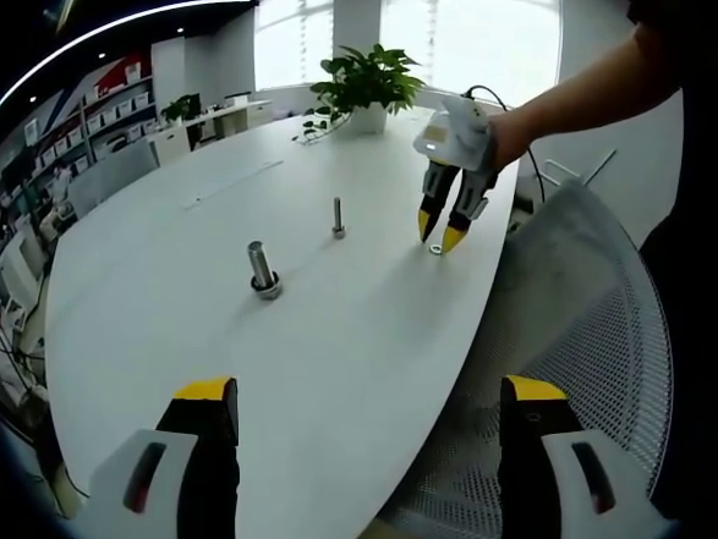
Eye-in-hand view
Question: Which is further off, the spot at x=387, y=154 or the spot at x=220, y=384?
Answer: spot at x=387, y=154

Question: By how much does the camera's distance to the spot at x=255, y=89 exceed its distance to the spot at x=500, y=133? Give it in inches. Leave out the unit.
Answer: 113.4

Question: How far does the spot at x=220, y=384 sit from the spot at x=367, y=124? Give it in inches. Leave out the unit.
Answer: 36.9

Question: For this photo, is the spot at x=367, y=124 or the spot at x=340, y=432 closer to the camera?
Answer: spot at x=340, y=432

